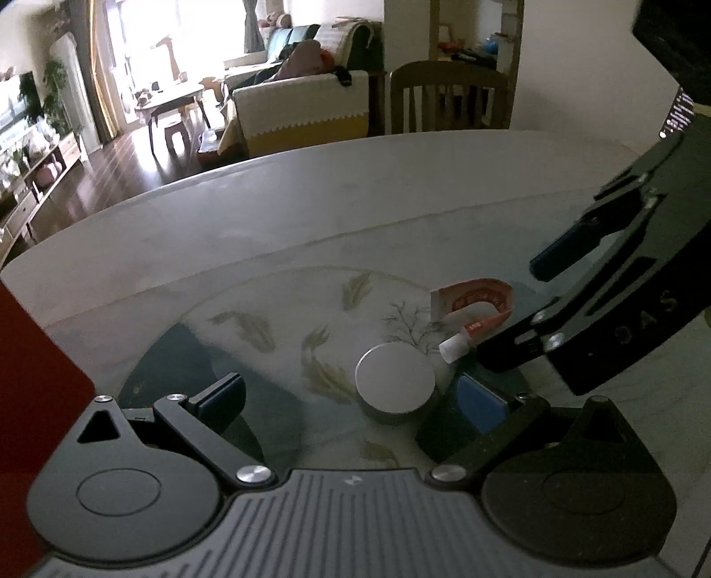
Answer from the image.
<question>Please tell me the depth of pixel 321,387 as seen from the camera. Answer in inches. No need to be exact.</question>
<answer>approx. 7 in</answer>
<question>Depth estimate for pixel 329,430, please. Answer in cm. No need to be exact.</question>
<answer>approx. 15 cm</answer>
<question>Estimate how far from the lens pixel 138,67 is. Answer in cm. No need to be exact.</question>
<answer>approx. 283 cm</answer>
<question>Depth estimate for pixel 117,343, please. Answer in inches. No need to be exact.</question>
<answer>approx. 7 in</answer>
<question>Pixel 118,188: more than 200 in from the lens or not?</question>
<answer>no</answer>
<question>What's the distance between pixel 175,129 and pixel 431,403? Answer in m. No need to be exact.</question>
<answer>approx. 3.32 m</answer>
